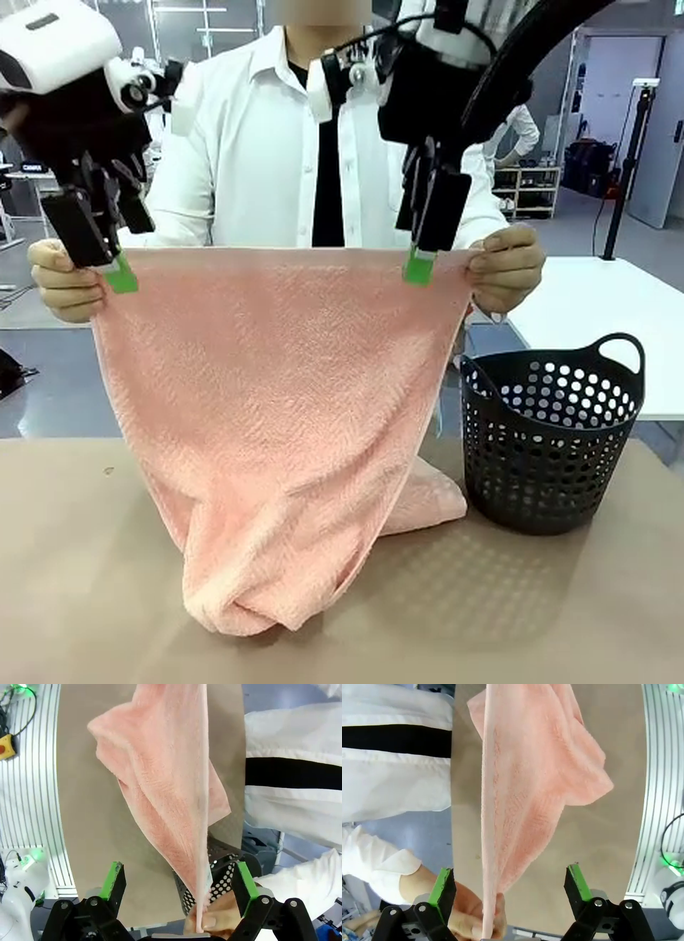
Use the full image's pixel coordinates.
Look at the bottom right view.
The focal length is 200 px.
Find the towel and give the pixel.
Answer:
(517, 790)

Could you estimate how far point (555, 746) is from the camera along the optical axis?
0.357m

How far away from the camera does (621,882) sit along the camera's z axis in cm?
51.5

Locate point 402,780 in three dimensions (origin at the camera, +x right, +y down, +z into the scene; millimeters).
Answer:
(-291, -84, 471)

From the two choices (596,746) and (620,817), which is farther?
(620,817)

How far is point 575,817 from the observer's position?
53.4cm

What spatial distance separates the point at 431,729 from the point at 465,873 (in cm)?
49.6

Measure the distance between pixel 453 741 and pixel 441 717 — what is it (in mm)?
90

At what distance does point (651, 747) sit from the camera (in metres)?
0.538

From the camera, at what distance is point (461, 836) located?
664 millimetres

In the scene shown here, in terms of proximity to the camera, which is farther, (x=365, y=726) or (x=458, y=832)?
(x=458, y=832)

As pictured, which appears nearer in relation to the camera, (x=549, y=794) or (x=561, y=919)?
(x=549, y=794)

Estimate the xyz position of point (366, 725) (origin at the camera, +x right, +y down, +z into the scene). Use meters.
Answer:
(-0.335, -0.202, 0.340)

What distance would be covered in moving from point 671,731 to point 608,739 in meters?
0.312

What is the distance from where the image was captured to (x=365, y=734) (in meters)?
0.344

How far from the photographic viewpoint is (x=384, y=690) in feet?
1.234

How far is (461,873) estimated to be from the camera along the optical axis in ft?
2.270

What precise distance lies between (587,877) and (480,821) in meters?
0.374
